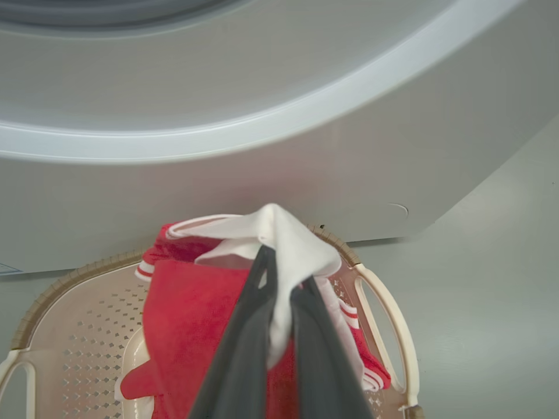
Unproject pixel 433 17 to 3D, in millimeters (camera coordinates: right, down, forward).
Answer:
(72, -90, 132)

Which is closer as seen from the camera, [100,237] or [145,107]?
[145,107]

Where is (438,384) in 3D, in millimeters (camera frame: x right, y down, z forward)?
(216, 238, 363)

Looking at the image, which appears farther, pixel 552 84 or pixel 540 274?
pixel 540 274

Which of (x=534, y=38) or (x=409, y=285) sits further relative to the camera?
(x=409, y=285)

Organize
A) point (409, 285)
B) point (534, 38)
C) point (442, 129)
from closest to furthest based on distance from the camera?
point (534, 38) < point (442, 129) < point (409, 285)

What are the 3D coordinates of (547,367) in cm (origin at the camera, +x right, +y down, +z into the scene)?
(42.1, 24.8, 40.7)

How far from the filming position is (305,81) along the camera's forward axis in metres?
0.162

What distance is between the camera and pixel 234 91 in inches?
6.61

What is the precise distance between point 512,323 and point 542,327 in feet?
0.204

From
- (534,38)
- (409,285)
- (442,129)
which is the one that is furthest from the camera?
(409,285)

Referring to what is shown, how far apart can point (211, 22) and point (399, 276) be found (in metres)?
0.400

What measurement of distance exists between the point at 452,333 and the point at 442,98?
0.376 meters

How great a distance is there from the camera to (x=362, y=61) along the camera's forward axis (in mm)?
150

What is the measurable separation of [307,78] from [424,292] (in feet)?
1.256

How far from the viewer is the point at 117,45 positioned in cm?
14.9

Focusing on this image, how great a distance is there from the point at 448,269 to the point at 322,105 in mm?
405

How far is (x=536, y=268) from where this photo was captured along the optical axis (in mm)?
489

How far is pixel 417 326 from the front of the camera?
1.285 feet

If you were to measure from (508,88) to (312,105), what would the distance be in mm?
113

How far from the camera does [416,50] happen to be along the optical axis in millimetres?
141

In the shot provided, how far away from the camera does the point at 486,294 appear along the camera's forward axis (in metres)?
0.442

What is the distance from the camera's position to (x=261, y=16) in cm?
14.1
